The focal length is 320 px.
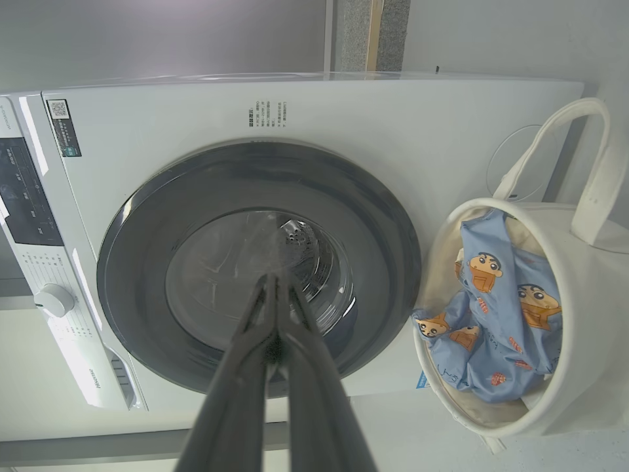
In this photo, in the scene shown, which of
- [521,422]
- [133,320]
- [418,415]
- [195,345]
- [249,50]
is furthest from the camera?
[249,50]

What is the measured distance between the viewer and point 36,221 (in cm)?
39.3

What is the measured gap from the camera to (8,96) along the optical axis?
32.4 cm

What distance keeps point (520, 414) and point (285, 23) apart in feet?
4.44

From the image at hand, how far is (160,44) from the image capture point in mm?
1126

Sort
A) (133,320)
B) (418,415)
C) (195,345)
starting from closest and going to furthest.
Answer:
(133,320) → (195,345) → (418,415)

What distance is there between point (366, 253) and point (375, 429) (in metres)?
1.26

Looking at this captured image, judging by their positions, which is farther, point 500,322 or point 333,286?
point 333,286

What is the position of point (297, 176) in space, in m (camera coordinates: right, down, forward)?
(-0.022, -0.073, 0.397)

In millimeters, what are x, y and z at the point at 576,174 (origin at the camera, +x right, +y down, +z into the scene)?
(389, -92, 510)

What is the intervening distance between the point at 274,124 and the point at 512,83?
12.42 inches

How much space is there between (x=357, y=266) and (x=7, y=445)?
2.27 m

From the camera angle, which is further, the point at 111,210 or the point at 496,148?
the point at 496,148

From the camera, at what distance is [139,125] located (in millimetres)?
366

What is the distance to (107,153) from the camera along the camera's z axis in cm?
37.2

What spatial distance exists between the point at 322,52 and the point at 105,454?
2237 mm

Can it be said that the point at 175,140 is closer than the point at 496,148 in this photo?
Yes

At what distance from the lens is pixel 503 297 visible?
0.38m

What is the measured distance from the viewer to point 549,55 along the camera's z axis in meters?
0.54

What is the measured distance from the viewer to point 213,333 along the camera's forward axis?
555 mm

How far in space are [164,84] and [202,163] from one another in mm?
106

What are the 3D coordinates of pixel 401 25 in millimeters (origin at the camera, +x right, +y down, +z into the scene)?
(254, -617, 959)

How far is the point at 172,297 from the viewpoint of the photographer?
1.628ft
